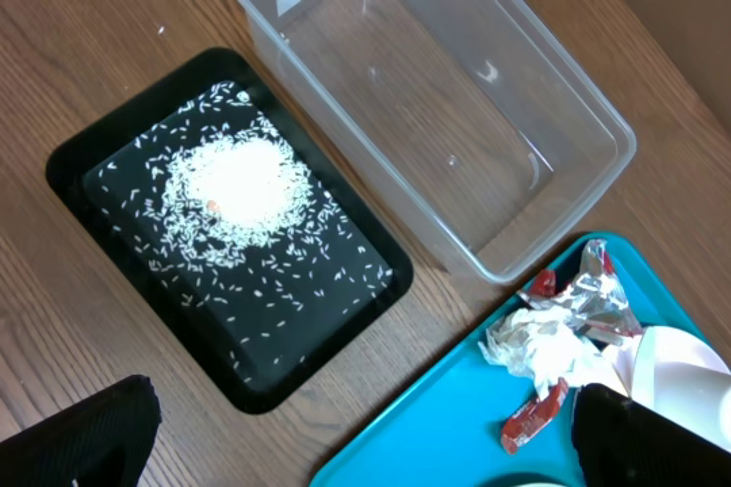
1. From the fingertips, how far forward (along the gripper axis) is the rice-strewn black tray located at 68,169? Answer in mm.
278
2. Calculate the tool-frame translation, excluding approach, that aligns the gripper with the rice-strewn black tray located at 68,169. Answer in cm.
left by 25, then down by 3
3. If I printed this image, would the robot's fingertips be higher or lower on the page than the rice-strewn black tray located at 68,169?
lower
